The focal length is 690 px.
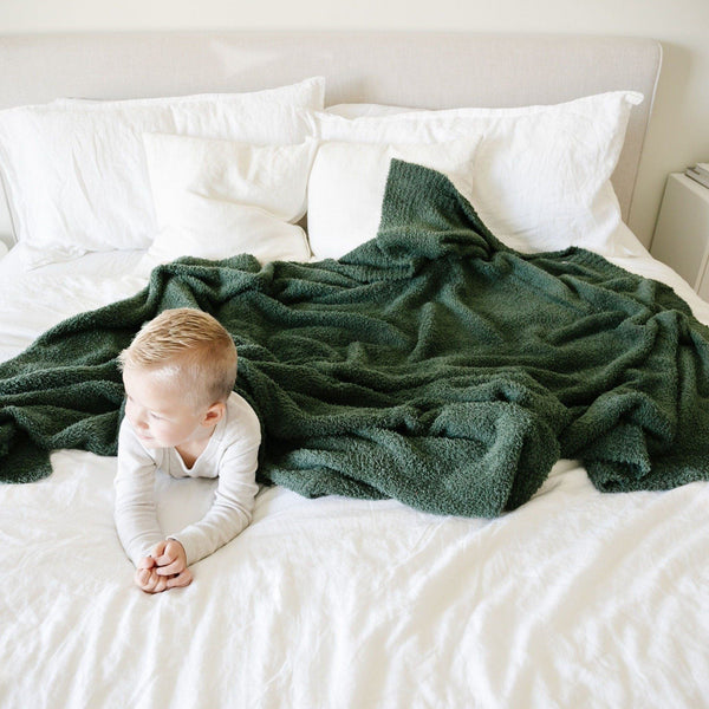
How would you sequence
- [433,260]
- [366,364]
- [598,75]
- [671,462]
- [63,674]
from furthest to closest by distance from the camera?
[598,75] > [433,260] > [366,364] > [671,462] > [63,674]

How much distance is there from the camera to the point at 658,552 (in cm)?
98

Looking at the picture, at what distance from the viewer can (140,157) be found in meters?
1.95

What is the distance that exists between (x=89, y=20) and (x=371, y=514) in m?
1.89

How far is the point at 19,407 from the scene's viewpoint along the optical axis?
1.18m

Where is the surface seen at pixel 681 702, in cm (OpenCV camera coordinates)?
(36, 39, 77)

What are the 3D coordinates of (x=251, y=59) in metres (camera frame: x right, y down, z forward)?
(-0.32, -0.91, 2.14)

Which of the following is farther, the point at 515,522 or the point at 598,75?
the point at 598,75

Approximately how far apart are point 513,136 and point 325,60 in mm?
642

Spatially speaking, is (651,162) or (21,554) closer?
(21,554)

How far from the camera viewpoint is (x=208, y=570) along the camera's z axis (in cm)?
95

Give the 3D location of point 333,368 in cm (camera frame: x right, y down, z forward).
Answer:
(-4, 3, 130)

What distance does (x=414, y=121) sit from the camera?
2016 millimetres

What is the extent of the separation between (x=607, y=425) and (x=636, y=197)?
156 cm

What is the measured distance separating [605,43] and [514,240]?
0.70 metres

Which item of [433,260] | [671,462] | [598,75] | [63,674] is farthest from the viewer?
[598,75]

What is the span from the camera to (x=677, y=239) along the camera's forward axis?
7.84 feet

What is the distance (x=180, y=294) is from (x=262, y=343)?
0.73 ft

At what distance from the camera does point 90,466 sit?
3.74 feet

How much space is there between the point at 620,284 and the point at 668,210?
0.92 meters

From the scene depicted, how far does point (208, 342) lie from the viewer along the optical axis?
1.00 metres

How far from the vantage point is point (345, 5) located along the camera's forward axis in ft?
7.11

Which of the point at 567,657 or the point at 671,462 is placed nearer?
the point at 567,657
